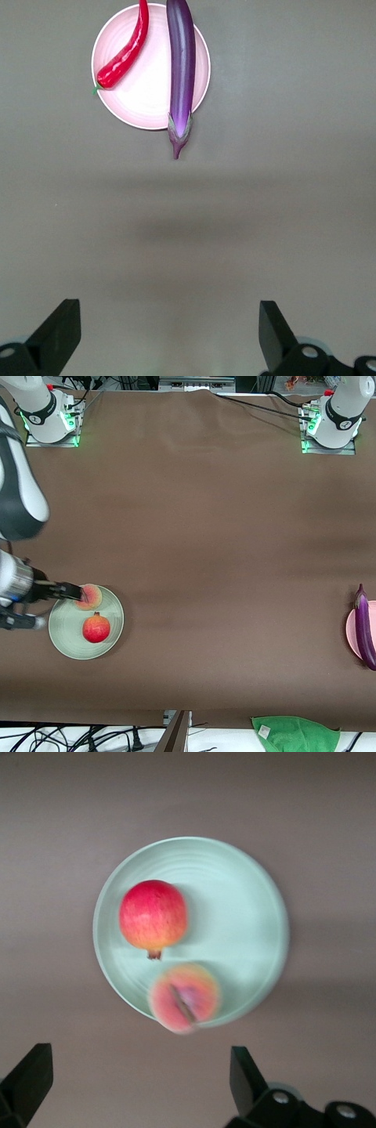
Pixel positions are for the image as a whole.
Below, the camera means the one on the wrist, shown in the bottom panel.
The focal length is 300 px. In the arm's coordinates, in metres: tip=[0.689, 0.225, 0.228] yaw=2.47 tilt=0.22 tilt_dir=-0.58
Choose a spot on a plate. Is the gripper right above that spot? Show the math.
Plate: pixel (244, 920)
Where the gripper would land: (187, 974)
Error right in the image: about 0.061 m
Error up in the image: about 0.056 m
Image right, in the arm's axes = (cos(yaw), sin(yaw)) = (cos(2.47), sin(2.47)) = (-0.783, 0.622)
Image up, in the arm's axes = (-sin(yaw), cos(yaw)) = (-0.622, -0.783)
Move = error right * image right + error up * image up = 0.061 * (-0.783, 0.622) + 0.056 * (-0.622, -0.783) = (-0.083, -0.006) m
Goal = tip + move = (0.689, 0.225) + (-0.083, -0.006) = (0.606, 0.219) m
Distance to move = sqrt((-0.083)^2 + (-0.006)^2) = 0.083 m
Lined up (within 0.02 m)? 0.083 >= 0.02, so no
